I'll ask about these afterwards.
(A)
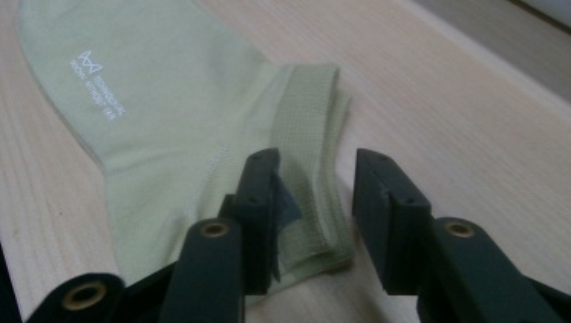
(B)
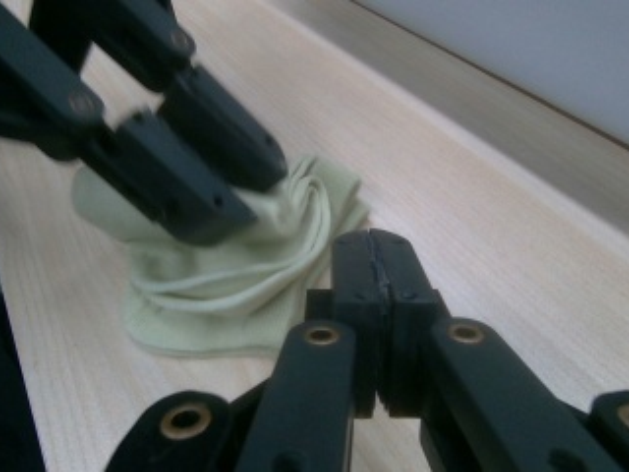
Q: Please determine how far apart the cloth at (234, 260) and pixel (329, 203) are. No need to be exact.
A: Roughly 2 inches in a straight line.
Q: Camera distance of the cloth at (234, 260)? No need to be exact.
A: Looks like 5 inches.
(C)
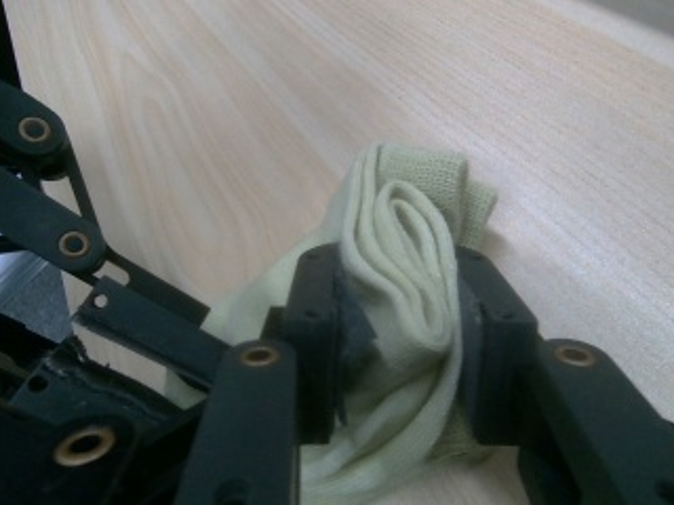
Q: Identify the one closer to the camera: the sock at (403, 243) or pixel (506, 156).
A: That's the sock at (403, 243).
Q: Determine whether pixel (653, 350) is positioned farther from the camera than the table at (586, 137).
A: No
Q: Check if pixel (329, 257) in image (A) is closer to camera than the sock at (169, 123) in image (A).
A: Yes
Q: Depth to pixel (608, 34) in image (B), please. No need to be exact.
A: Maybe 6 inches.
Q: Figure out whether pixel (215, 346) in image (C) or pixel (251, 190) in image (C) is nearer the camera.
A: Pixel (215, 346) in image (C) is nearer.
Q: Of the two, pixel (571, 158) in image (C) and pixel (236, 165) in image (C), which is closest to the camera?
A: Looks like pixel (571, 158) in image (C).
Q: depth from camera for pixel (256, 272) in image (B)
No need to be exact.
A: Maybe 5 inches.
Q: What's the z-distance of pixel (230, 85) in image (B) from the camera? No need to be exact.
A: Approximately 9 inches.
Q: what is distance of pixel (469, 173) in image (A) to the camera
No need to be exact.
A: Somewhere near 5 inches.
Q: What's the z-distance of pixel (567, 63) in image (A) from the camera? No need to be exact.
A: Somewhere near 5 inches.
